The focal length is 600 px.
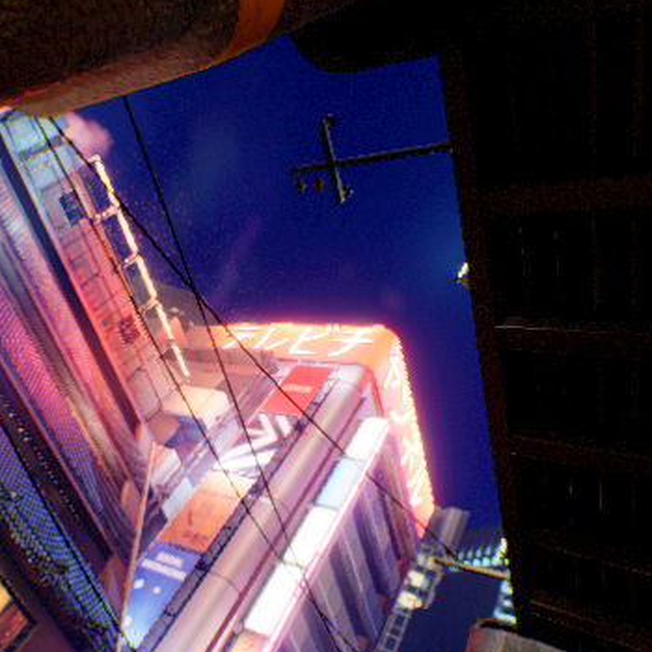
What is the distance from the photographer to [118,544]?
19.8 meters

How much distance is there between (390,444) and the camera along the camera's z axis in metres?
36.6

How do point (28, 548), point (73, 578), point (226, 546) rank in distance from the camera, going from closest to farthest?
1. point (28, 548)
2. point (73, 578)
3. point (226, 546)

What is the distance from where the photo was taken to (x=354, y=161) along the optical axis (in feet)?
24.5

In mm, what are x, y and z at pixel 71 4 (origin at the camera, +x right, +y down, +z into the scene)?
(-654, -819, 1478)

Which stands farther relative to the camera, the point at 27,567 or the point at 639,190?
the point at 27,567

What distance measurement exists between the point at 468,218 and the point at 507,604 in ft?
272

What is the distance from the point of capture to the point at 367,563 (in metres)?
38.2

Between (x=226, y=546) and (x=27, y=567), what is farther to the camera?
(x=226, y=546)

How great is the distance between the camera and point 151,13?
70.0 inches

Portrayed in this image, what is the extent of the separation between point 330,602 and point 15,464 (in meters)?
21.2

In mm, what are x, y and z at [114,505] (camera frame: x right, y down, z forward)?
(-7666, 6533, 20395)

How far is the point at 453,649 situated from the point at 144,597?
63501mm

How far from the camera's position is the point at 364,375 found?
34.9 m

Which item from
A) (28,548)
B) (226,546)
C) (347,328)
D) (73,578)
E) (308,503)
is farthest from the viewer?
(347,328)

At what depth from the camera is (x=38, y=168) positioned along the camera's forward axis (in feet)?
70.5

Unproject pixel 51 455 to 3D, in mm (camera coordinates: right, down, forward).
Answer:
(-8845, 4188, 17912)

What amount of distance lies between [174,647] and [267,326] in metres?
24.0

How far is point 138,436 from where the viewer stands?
25176 millimetres

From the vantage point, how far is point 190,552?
24.1 metres

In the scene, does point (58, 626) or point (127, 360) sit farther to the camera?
point (127, 360)

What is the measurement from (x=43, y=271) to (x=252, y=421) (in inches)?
574

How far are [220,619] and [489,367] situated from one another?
1965 cm
